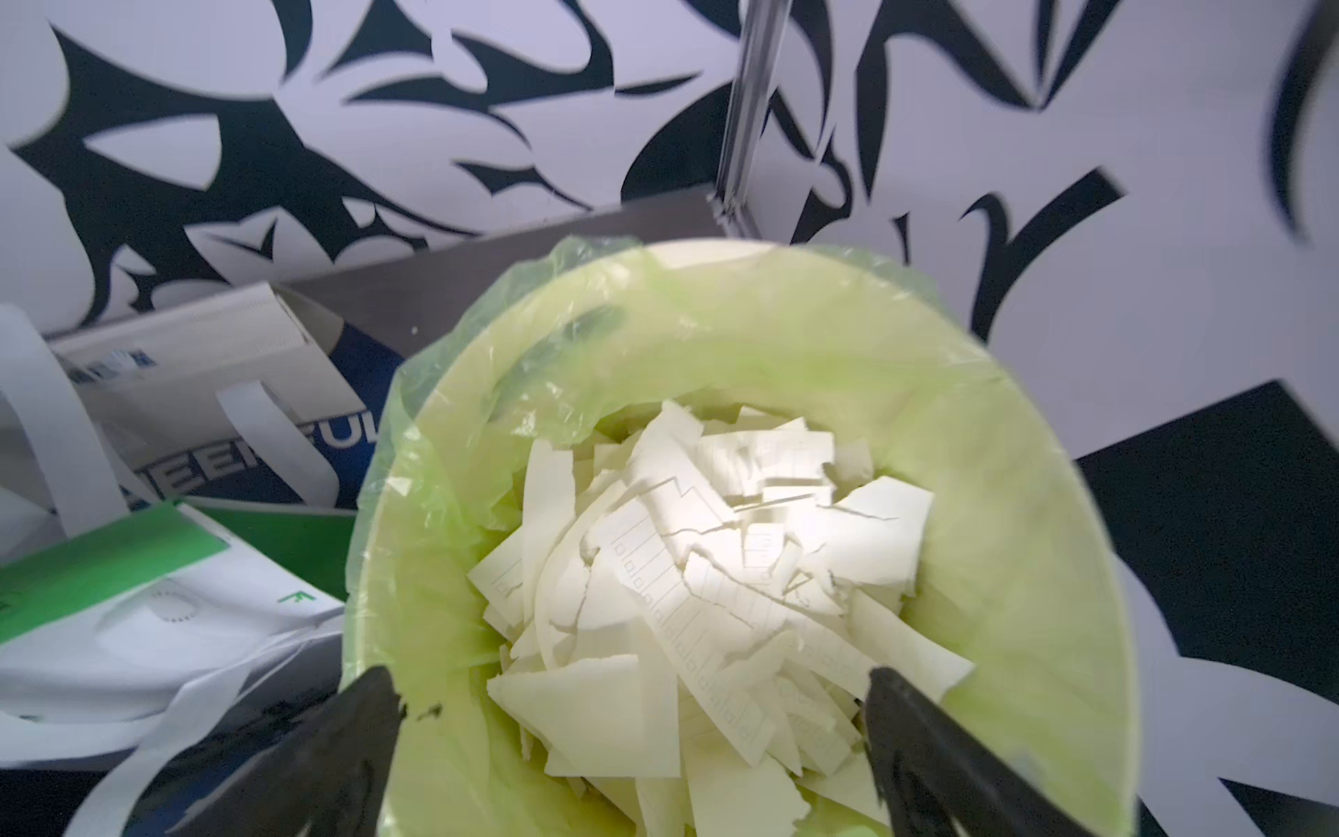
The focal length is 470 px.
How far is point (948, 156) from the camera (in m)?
0.348
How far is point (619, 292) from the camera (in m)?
0.192
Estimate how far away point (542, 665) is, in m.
0.227
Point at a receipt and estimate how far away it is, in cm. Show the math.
Pixel: (625, 533)
Edge pixels: (664, 650), (711, 620)
Apparent size = √((711 - 664)² + (650 - 620)²) = 56 px
Real size ≈ 2.9 cm
Depth = focal length · real size / apparent size = 470 · 2.9 / 56 = 24.3 cm
